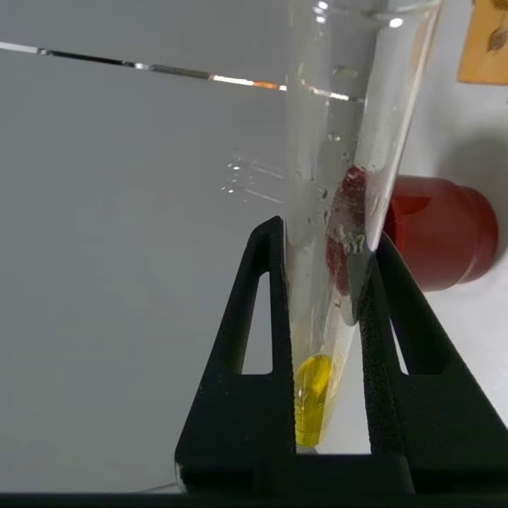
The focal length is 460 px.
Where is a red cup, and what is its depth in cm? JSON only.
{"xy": [441, 228], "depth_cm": 27.4}
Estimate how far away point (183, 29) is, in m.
0.344
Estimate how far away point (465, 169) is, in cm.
32.8
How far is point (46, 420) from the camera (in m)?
0.406
